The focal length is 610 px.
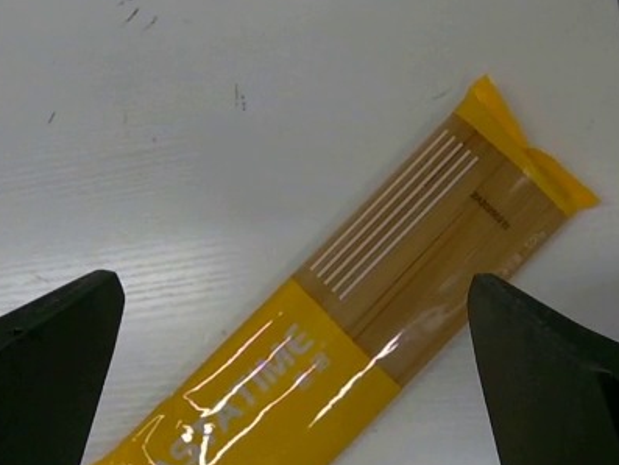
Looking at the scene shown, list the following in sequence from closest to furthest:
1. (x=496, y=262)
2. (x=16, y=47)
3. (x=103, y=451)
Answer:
(x=496, y=262), (x=103, y=451), (x=16, y=47)

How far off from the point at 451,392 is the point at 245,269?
0.14 metres

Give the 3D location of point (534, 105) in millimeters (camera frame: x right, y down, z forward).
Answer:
(131, -74, 351)

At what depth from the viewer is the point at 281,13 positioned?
0.37 metres

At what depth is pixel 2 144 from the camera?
0.37m

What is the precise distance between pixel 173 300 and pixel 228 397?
66mm

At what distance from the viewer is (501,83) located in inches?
13.93

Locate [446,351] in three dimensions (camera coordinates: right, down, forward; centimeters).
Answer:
(7.7, 6.6, 34.4)

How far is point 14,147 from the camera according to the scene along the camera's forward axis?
1.223 ft

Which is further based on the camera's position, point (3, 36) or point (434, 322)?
point (3, 36)

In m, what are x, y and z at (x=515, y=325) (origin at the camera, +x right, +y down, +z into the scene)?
(0.039, 0.017, 0.116)

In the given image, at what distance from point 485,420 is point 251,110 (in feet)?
0.73

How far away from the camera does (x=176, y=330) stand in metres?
0.36

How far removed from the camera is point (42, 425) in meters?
0.11

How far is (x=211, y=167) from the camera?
0.36 m

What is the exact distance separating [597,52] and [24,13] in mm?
352

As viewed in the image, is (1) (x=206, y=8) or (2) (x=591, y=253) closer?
(2) (x=591, y=253)

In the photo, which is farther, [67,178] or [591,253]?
[67,178]

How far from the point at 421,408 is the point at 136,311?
6.76 inches

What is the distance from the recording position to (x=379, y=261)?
0.33 metres

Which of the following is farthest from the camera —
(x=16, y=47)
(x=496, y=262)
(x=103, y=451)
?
(x=16, y=47)

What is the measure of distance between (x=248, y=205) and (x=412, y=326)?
11.6cm

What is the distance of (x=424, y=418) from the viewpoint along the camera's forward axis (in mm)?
342
